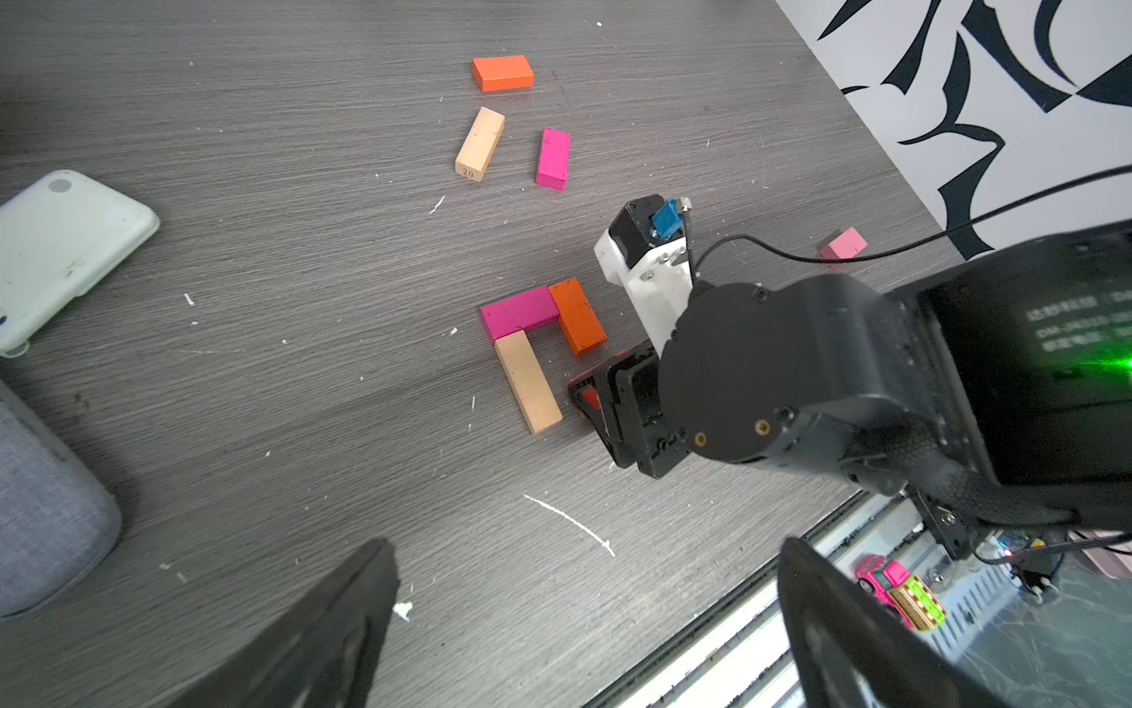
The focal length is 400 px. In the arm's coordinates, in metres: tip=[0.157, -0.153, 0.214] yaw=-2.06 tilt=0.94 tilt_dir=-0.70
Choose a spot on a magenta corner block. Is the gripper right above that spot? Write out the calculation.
Magenta corner block: at (520, 310)
Going straight down, the gripper lands at: (496, 549)
Gap right in the picture ≈ 0.006 m
Gap up in the picture ≈ 0.166 m
Picture right, in the arm's axes = (cos(yaw), sin(yaw)) = (cos(-2.06), sin(-2.06)) = (-0.470, -0.883)
Picture up, in the arm's axes = (-sin(yaw), cos(yaw)) = (0.883, -0.470)
Move = gap right × picture right + gap up × picture up = 0.006 × (-0.470, -0.883) + 0.166 × (0.883, -0.470) = (0.144, -0.083) m
Target = tip + move = (0.157, -0.153) + (0.144, -0.083) = (0.301, -0.236) m
Distance to move = √(0.144² + (-0.083)²) = 0.166 m
Lined up (within 0.02 m)? 0.166 ≥ 0.02, so no
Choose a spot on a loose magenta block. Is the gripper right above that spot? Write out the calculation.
Loose magenta block: at (553, 158)
Going straight down, the gripper lands at: (496, 549)
Gap right in the picture ≈ 0.027 m
Gap up in the picture ≈ 0.330 m
Picture right, in the arm's axes = (cos(yaw), sin(yaw)) = (cos(-2.06), sin(-2.06)) = (-0.470, -0.883)
Picture up, in the arm's axes = (-sin(yaw), cos(yaw)) = (0.883, -0.470)
Move = gap right × picture right + gap up × picture up = 0.027 × (-0.470, -0.883) + 0.330 × (0.883, -0.470) = (0.279, -0.179) m
Target = tip + move = (0.157, -0.153) + (0.279, -0.179) = (0.436, -0.332) m
Distance to move = √(0.279² + (-0.179)²) = 0.331 m
Lined up (within 0.02 m)? 0.331 ≥ 0.02, so no
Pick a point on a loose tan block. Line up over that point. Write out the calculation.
Loose tan block: at (479, 143)
Going straight down, the gripper lands at: (496, 549)
Gap right in the picture ≈ -0.045 m
Gap up in the picture ≈ 0.325 m
Picture right, in the arm's axes = (cos(yaw), sin(yaw)) = (cos(-2.06), sin(-2.06)) = (-0.470, -0.883)
Picture up, in the arm's axes = (-sin(yaw), cos(yaw)) = (0.883, -0.470)
Move = gap right × picture right + gap up × picture up = -0.045 × (-0.470, -0.883) + 0.325 × (0.883, -0.470) = (0.308, -0.113) m
Target = tip + move = (0.157, -0.153) + (0.308, -0.113) = (0.465, -0.266) m
Distance to move = √(0.308² + (-0.113)²) = 0.328 m
Lined up to begin with (within 0.02 m)? 0.328 ≥ 0.02, so no
